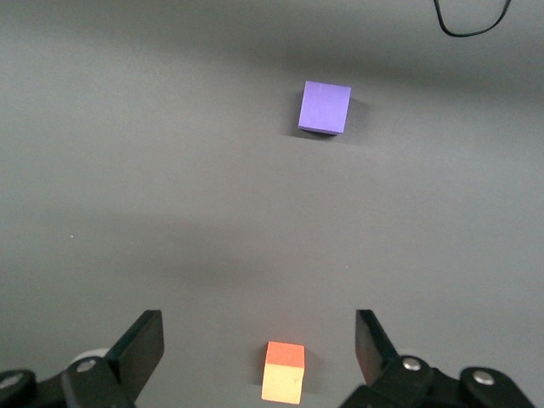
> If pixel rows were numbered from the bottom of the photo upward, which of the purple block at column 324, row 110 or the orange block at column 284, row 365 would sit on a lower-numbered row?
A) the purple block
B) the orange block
B)
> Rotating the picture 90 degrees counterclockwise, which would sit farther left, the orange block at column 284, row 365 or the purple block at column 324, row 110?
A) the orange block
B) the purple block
B)
